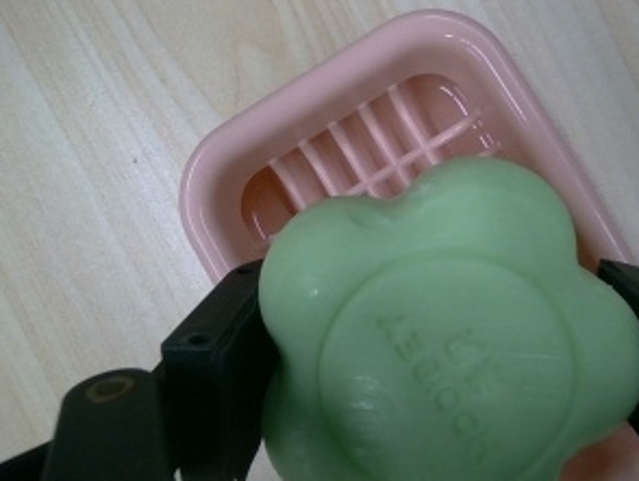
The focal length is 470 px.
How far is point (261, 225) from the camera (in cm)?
12.2
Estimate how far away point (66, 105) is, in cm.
14.3
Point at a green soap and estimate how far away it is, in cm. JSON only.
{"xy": [461, 347], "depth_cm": 6.8}
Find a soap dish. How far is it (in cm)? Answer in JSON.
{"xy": [420, 99], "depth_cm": 12.0}
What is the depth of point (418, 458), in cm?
7.0
